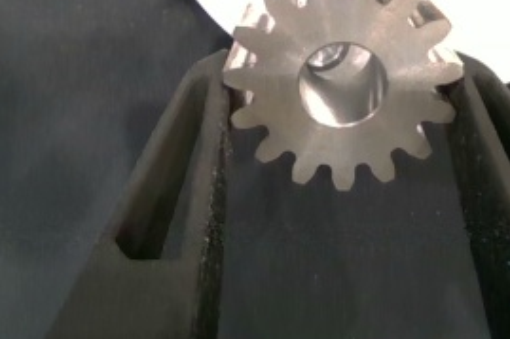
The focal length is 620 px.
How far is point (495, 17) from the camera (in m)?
0.154
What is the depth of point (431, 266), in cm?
17.9
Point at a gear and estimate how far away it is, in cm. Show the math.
Position in the image: (347, 88)
Endpoints: (248, 12), (420, 123)
Size in the image = sqrt((420 - 248)^2 + (123 - 12)^2) = 205 px
Physical size: about 3.6 cm
Distance from the camera = focal length * physical size / size in the image = 620 * 3.6 / 205 = 10.9 cm
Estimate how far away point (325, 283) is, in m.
0.183
